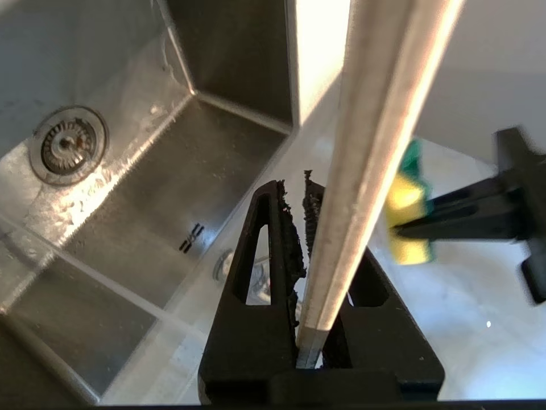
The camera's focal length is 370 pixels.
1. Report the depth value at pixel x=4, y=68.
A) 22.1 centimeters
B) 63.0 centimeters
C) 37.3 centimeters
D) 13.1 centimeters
C
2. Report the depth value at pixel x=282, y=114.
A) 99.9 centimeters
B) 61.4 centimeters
B
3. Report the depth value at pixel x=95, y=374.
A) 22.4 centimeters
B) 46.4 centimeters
B
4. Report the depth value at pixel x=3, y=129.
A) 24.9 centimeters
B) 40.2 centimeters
B
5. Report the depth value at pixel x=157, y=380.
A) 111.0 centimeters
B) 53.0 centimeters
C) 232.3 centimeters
B
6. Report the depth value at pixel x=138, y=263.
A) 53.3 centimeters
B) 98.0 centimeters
A
